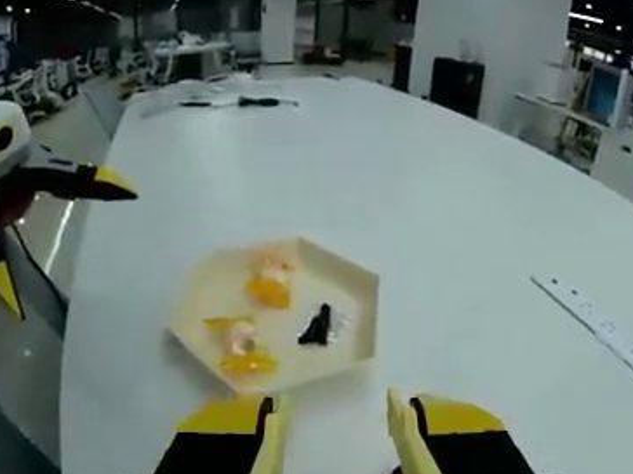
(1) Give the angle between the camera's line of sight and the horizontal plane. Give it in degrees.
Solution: 33°.
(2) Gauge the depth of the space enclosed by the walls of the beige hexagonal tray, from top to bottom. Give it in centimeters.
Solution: 2.5 centimeters.
